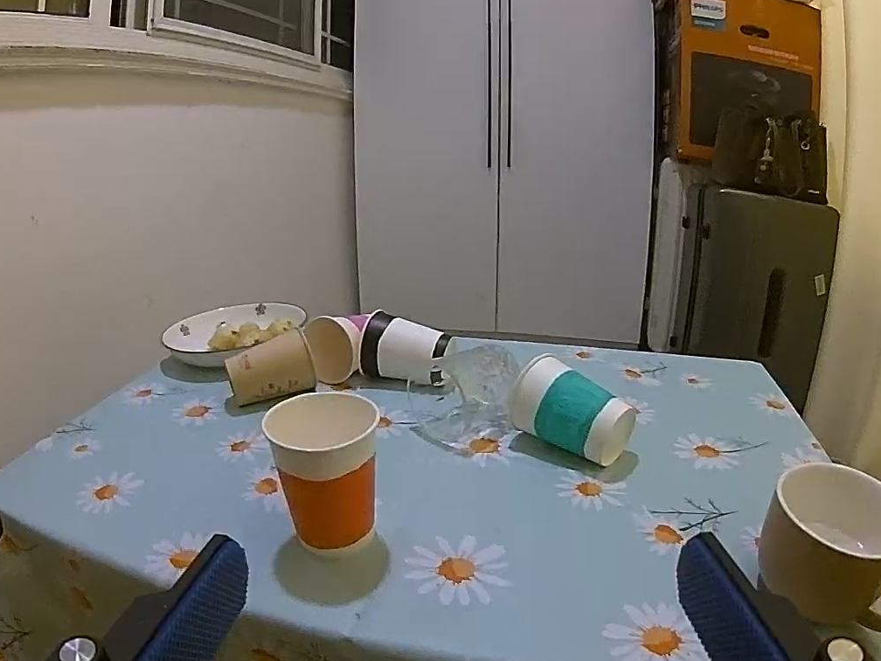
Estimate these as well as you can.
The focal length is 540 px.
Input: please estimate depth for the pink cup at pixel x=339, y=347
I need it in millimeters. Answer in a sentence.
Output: The pink cup at pixel x=339, y=347 sits about 558 mm away.
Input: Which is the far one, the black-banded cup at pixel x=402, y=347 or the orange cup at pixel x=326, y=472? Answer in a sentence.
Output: The black-banded cup is further away.
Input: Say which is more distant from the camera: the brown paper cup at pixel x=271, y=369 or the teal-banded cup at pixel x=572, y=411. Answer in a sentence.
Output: The brown paper cup is deeper.
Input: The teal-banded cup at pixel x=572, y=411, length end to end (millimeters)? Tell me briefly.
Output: Roughly 105 mm.
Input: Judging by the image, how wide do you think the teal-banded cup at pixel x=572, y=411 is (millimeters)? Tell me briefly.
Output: roughly 63 mm
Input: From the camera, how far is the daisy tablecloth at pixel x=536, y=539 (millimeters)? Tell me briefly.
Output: 352 mm, roughly.
